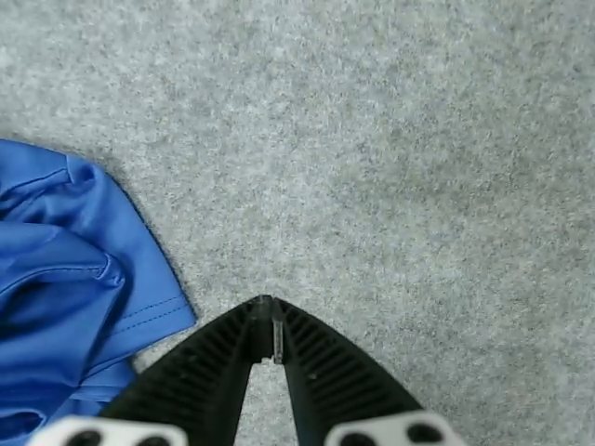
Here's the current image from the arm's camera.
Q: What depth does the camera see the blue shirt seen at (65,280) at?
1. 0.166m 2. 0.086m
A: 1
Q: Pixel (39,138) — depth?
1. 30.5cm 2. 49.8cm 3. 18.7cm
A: 3
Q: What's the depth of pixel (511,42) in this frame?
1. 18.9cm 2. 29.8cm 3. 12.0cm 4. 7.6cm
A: 1
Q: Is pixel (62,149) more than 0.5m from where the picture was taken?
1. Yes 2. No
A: 2
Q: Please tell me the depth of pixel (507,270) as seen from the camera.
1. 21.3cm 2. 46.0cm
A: 1
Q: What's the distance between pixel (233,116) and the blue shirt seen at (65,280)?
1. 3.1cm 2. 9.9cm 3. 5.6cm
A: 2
